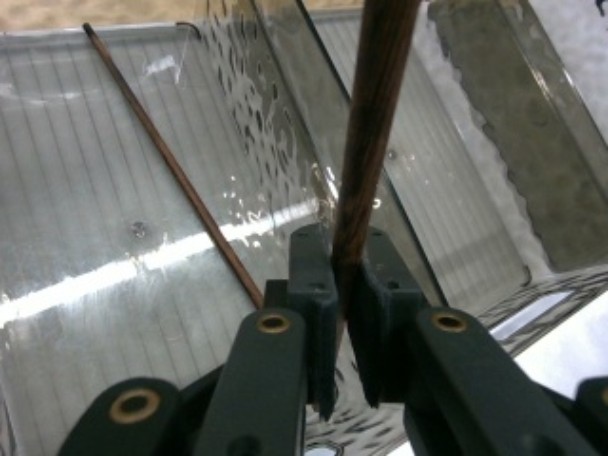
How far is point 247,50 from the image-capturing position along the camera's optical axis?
218 millimetres

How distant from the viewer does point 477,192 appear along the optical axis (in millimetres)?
319

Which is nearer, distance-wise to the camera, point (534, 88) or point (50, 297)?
point (50, 297)

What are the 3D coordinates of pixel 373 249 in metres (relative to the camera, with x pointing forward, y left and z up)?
(0.096, -0.016, -0.005)

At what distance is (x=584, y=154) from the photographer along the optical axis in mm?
257

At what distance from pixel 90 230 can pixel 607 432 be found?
218 mm

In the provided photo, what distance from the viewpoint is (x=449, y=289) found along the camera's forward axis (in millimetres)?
282

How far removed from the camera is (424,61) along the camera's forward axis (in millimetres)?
339

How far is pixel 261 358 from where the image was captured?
0.06m

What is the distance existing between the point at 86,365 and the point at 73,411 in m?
0.02

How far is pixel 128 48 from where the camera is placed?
248 millimetres

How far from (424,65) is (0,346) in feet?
1.11

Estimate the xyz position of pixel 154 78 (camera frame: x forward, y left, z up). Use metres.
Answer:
(0.248, 0.090, 0.090)

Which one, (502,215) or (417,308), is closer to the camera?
(417,308)

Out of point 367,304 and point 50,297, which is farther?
point 50,297

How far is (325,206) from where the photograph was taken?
0.19 m

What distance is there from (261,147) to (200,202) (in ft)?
0.15

